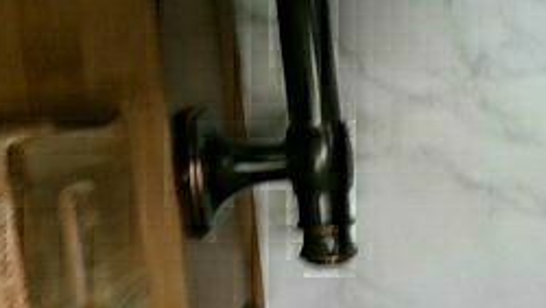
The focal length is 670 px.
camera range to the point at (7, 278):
20.5 centimeters
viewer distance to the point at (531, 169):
33.6 centimeters
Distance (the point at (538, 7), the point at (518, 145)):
6.9 centimeters
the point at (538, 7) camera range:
32.6 centimeters
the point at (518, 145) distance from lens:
33.6 centimeters
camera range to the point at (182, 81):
25.6 centimeters
